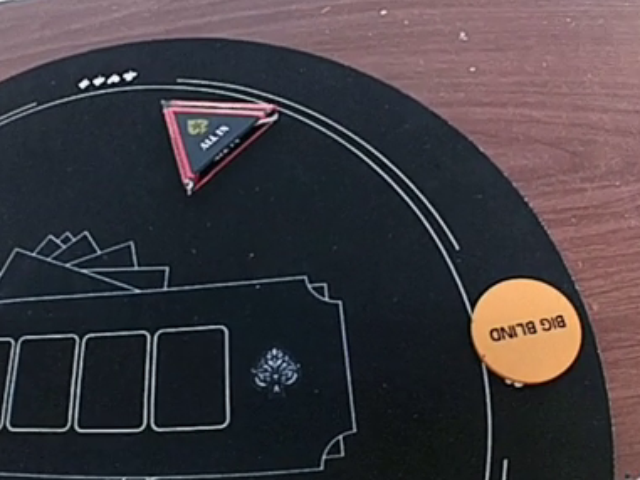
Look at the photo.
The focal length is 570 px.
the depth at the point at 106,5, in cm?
40.7 cm
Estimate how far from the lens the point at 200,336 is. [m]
0.240 m
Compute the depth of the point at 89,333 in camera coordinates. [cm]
24.4 cm
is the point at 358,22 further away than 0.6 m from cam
no
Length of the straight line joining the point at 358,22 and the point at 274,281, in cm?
20.4 cm
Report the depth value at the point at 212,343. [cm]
23.8 cm
